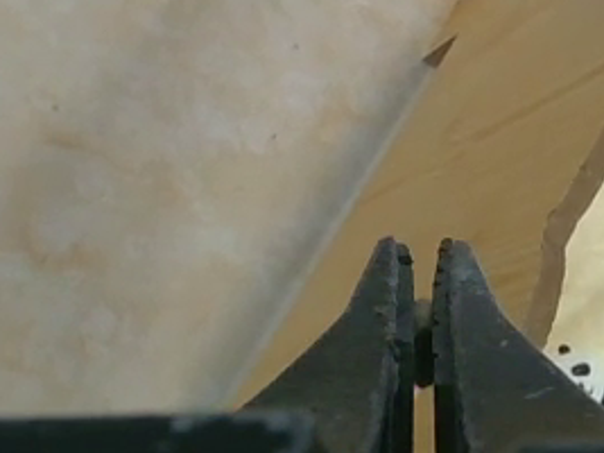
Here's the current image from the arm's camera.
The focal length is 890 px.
<question>I'm trying to tell which is farther from the camera, the surface at (516, 363) or the headboard @ (573, 60).
A. the surface at (516, 363) B. the headboard @ (573, 60)</question>
<answer>B. the headboard @ (573, 60)</answer>
<question>From where the camera is, is the surface at (577, 406) the more distant one compared to the surface at (231, 157)?
A. Yes B. No</question>
<answer>B. No</answer>
<question>Quick one: depth of the surface at (378, 359)?
A. 5.4 centimetres B. 9.7 centimetres</question>
<answer>B. 9.7 centimetres</answer>
<question>how far away is the headboard @ (573, 60) from the surface at (231, 157)
A. 22.4 centimetres B. 48.6 centimetres</question>
<answer>A. 22.4 centimetres</answer>
<question>Can you tell how far the surface at (478, 293) is from the camera?
A. 12.0 centimetres B. 5.6 centimetres</question>
<answer>A. 12.0 centimetres</answer>
<question>the depth at the surface at (406, 103)?
A. 55.0 centimetres B. 209.3 centimetres C. 85.9 centimetres D. 134.1 centimetres</question>
<answer>A. 55.0 centimetres</answer>
<question>I'd like the distance from the camera to the surface at (200, 354).
A. 16.6 centimetres B. 27.7 centimetres C. 10.0 centimetres D. 46.2 centimetres</question>
<answer>D. 46.2 centimetres</answer>
